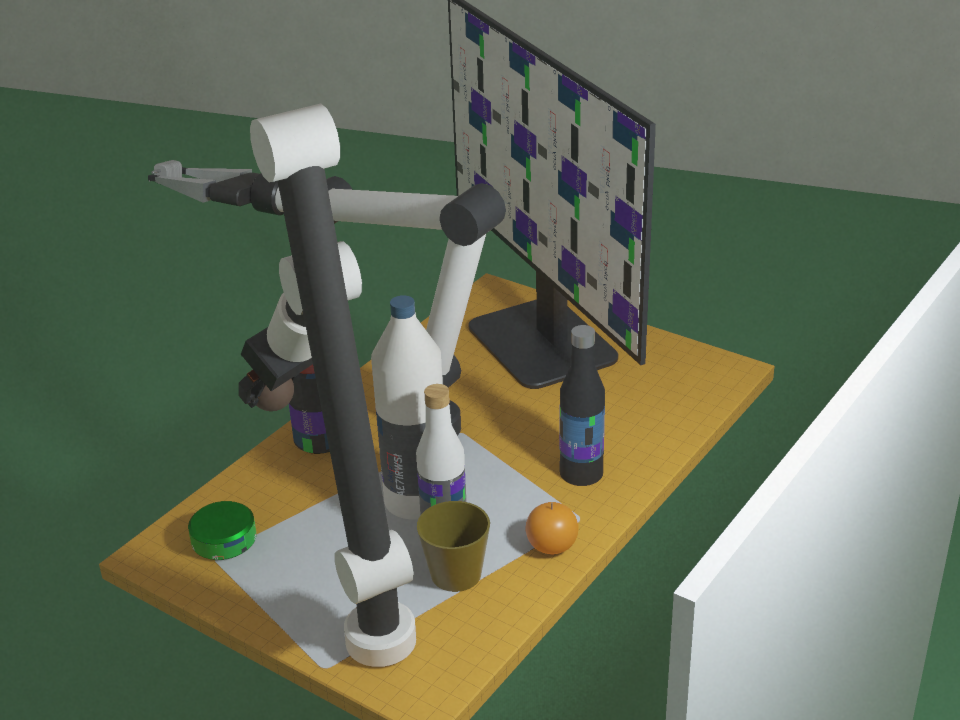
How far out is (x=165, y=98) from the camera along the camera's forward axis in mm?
4594

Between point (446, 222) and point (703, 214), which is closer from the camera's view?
point (446, 222)

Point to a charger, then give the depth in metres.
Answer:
(168,169), 2.035 metres

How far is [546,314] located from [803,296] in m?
1.51

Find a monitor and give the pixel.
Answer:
[554, 196]

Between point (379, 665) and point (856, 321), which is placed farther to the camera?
point (856, 321)

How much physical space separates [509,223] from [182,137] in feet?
8.27

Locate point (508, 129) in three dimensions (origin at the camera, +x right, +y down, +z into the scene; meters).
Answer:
(0.043, -0.345, 2.051)

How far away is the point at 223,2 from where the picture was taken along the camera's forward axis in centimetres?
431.8

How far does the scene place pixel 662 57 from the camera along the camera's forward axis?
12.870 feet

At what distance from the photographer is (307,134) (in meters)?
1.34

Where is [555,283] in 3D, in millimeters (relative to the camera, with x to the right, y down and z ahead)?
(113, -115, 2053)

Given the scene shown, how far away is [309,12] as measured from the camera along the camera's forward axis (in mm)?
4233

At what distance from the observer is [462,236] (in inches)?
67.80

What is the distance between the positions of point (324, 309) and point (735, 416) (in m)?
0.82

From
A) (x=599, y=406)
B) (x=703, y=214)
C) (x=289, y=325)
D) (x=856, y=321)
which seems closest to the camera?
(x=289, y=325)

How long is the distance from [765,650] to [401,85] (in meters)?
3.15

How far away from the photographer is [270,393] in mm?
1702

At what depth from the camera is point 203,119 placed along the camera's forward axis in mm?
4515
